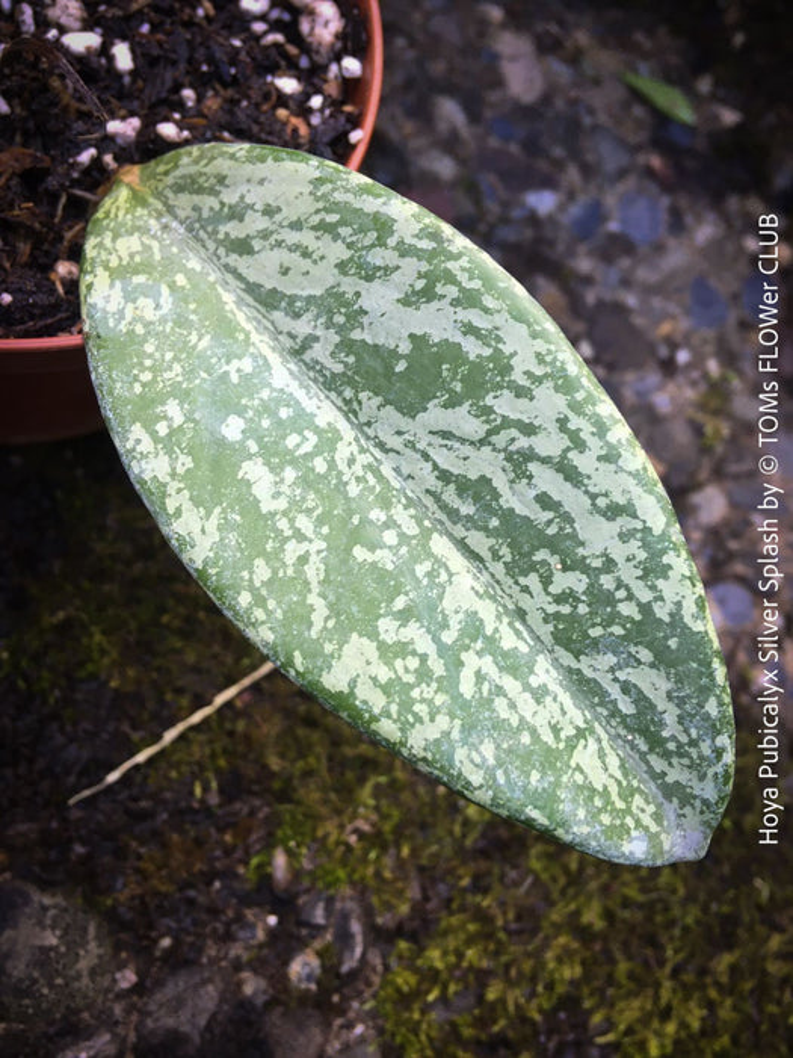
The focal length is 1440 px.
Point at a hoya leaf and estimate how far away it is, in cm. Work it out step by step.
Position in the image: (408, 490)
Endpoints: (130, 176), (704, 847)
Apparent size = √((704 - 130)² + (847 - 176)²) = 883 px
True size ≈ 8.8 cm
Distance = focal length · true size / apparent size = 1440 · 8.8 / 883 = 14.4 cm
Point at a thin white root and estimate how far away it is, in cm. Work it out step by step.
Position in the image: (175, 732)
Endpoints: (70, 806), (272, 664)
Apparent size = √((272 - 70)² + (806 - 664)²) = 247 px
True size ≈ 3.4 cm
Distance = focal length · true size / apparent size = 1440 · 3.4 / 247 = 19.8 cm
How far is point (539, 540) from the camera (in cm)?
14.4
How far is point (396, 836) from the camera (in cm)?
20.1
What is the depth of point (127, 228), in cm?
15.2
